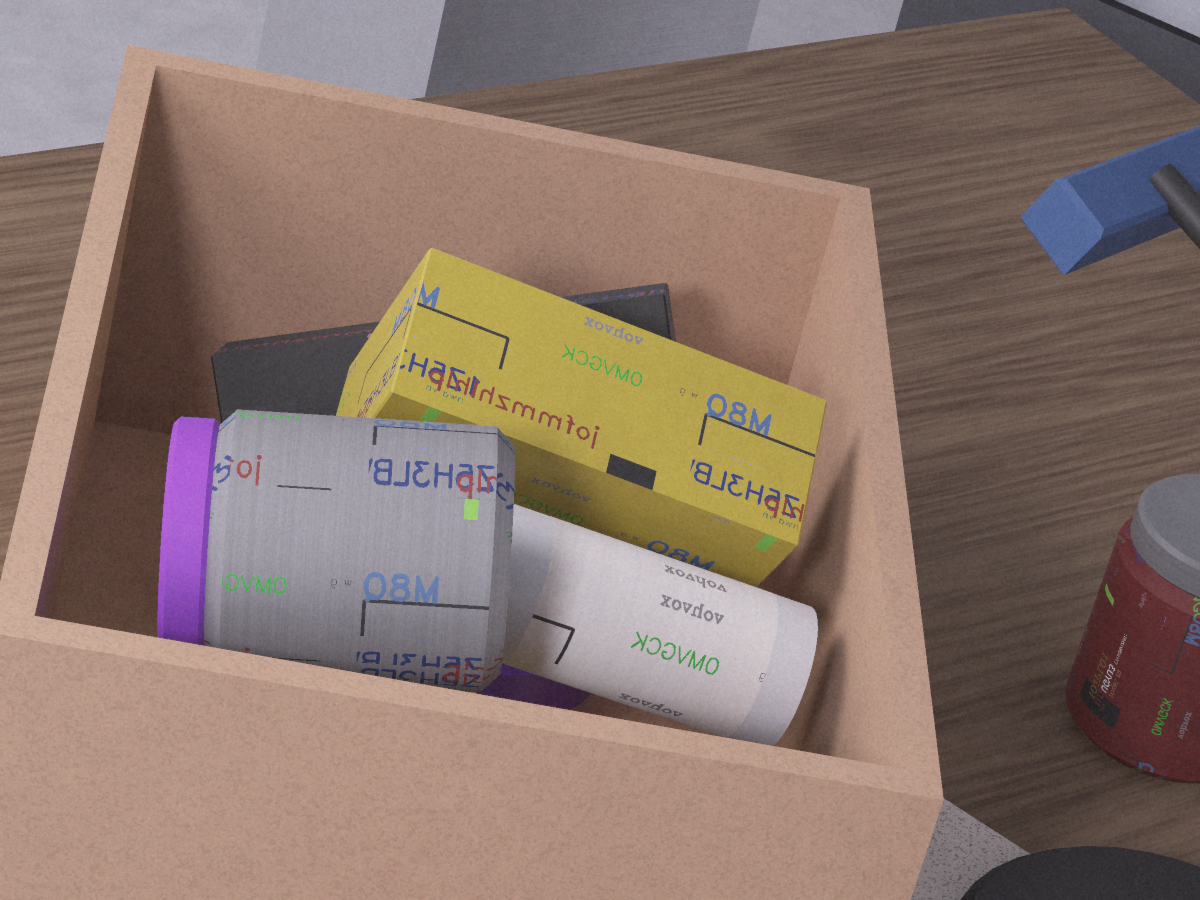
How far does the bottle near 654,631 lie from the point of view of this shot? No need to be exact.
130 cm
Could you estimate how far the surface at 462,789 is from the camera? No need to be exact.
119 cm
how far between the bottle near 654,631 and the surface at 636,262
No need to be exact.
27 cm
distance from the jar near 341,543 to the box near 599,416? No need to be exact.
16 cm
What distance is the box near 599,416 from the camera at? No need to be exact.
134 cm
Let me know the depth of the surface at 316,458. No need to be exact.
121 cm
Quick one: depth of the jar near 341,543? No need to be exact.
120 cm
